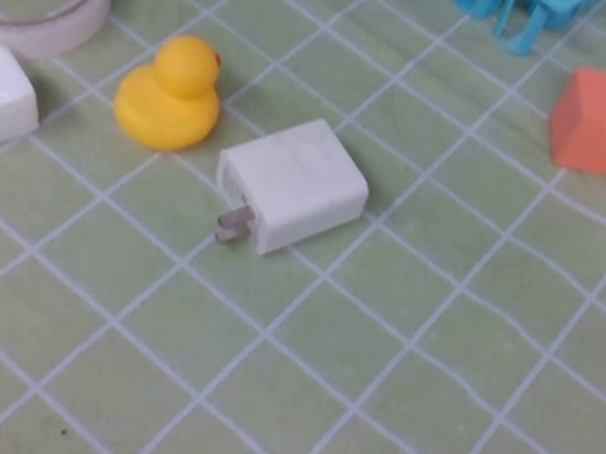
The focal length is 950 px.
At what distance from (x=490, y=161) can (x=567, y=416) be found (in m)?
0.135

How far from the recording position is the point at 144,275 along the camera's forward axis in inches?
16.14

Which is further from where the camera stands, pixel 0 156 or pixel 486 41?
pixel 486 41

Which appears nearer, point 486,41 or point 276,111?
point 276,111

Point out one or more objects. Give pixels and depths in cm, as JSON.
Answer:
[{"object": "duck", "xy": [171, 95], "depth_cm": 43.4}, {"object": "charger", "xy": [294, 185], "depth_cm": 41.5}, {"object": "orange cube", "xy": [600, 120], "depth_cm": 46.0}]

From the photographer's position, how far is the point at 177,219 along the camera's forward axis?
428mm

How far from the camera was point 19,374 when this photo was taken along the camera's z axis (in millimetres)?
377

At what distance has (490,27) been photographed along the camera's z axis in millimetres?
533

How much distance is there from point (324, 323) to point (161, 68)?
136mm

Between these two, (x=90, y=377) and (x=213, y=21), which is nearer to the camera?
(x=90, y=377)

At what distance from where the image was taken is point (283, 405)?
39.0cm

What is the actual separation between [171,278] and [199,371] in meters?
0.044

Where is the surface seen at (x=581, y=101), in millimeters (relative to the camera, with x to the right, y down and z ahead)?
(136, -61, 466)

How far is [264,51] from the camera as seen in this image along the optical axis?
0.494 meters

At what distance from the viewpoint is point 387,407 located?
0.398 meters

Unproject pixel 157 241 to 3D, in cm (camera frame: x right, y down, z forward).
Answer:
(-6.4, 0.7, 42.0)

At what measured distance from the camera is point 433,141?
482mm
